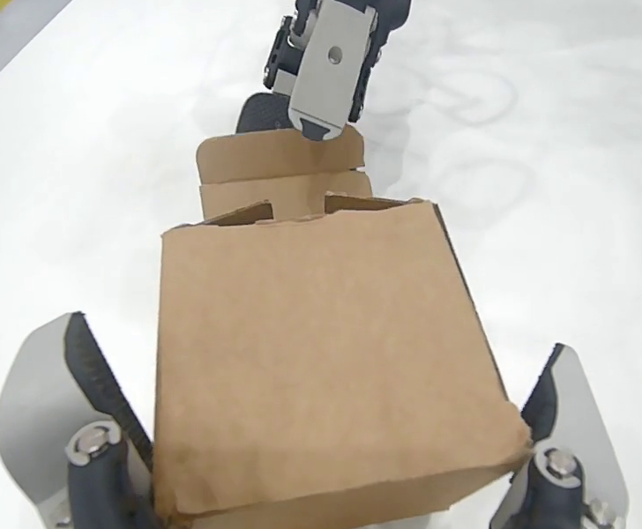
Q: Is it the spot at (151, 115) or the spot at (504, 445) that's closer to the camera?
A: The spot at (504, 445).
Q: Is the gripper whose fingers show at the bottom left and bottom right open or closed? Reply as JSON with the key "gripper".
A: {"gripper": "open"}
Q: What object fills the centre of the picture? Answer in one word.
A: Box
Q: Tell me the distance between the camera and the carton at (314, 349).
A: 95 millimetres.
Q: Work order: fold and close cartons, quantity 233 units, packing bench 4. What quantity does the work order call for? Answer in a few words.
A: 233 units
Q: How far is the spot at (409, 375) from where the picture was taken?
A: 91 millimetres.
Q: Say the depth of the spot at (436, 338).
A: 96 millimetres.
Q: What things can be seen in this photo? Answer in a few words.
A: Cardboard box, robot grippers, white surface
